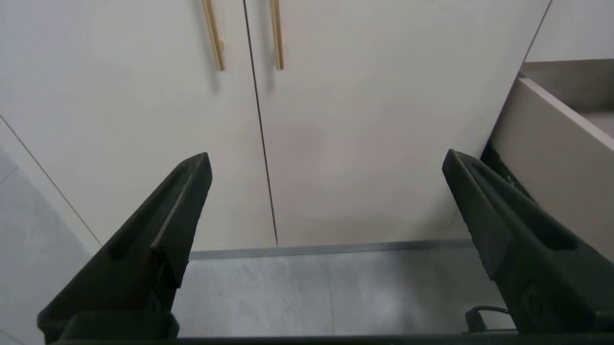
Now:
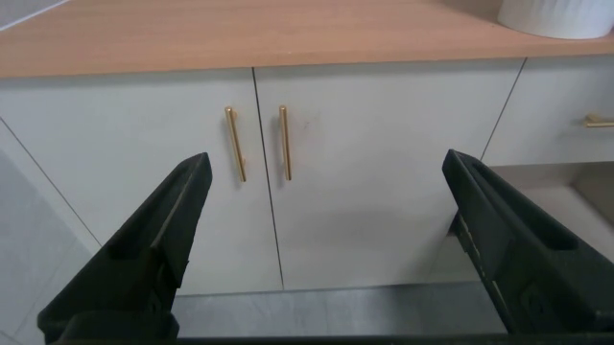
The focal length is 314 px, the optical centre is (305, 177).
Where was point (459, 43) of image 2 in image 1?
out of view
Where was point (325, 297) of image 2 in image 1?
[327, 260]
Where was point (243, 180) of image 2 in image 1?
[220, 70]
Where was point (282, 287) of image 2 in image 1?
[276, 245]
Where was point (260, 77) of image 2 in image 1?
out of view
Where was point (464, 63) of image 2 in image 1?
out of view
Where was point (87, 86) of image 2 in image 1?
out of view
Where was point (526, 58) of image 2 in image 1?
out of view
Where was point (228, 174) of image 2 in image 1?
[204, 68]
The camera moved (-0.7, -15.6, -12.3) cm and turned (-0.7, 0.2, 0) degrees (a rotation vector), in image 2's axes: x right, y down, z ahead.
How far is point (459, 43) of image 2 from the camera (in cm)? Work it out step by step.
Match in image 1: out of view, so can't triangulate
Depth ≈ 43.5 cm
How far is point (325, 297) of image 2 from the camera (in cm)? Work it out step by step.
Match in image 1: (327, 260)
Lens distortion: small
With the camera's turn undone = (327, 260) rotated by (0.7, -0.2, 0) degrees = (326, 256)
Disparity in y = 256 - 297 = -41 px
Pixels from centre = 256 - 177 = 79 px
Depth = (focal length · move down - pixels from centre · move ahead) / disparity = (314 · (-15.6) - 79 · (-12.3)) / (-41) = (-4898.4 - (-971.7)) / (-41) = -3926.7 / (-41) = 95.8 cm
